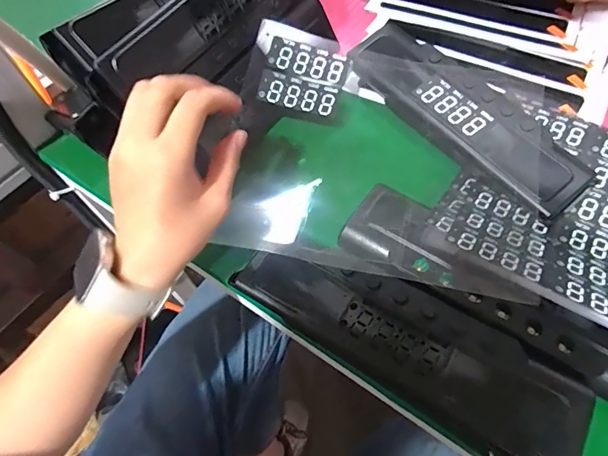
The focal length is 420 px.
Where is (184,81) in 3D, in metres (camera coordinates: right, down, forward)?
(-0.075, -0.093, 0.267)

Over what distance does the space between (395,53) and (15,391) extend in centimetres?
42.4

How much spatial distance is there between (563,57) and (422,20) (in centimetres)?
15.7

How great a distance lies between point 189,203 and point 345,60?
0.231m

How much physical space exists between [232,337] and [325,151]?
26.6cm

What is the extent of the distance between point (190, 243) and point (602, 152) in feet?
1.208

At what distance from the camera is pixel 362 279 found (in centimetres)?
31.1

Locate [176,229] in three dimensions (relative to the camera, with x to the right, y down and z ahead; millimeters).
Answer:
(-80, 1, 266)

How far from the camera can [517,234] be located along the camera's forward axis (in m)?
0.338

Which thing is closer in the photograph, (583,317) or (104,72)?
(583,317)

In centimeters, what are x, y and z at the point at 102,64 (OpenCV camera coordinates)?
(-15.4, -12.6, 32.6)

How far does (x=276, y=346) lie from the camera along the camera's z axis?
0.580 m

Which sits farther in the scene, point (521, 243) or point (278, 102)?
point (278, 102)

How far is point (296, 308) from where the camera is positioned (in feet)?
1.007

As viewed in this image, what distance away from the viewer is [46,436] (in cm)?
30.8

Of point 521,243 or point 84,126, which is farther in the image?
point 84,126

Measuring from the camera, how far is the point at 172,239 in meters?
0.268

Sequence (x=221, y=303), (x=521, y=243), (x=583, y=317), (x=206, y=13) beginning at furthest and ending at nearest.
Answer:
(x=221, y=303), (x=206, y=13), (x=521, y=243), (x=583, y=317)

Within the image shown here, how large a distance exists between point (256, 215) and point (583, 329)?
0.251m

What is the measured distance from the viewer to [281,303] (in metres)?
0.311

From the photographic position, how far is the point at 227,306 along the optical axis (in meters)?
0.537

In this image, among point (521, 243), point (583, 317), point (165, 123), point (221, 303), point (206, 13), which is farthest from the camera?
point (221, 303)

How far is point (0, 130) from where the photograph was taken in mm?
441
